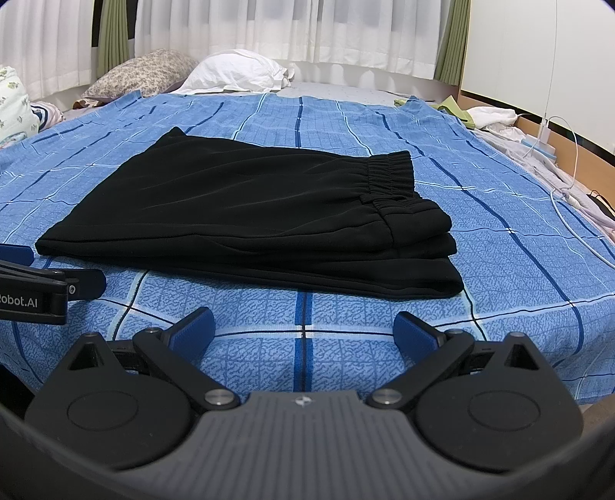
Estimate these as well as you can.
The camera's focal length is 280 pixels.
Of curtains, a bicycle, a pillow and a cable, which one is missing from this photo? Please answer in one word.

Bicycle

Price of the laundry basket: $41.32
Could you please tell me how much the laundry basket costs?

It costs $41.32.

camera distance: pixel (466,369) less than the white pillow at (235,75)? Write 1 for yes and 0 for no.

1

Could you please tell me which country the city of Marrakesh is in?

Marrakesh is in Morocco.

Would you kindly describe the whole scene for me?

A folded black garment with an elastic waistband lies on a bed covered with a blue patterned sheet. Pillows and white curtains with green drapes are at the back, and some pale cables run along the right side. A dark gripper with open jaws is in the foreground.

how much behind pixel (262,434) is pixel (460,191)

26.7 centimetres

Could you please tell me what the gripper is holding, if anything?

The gripper isn't holding anything; its jaws are open and empty.

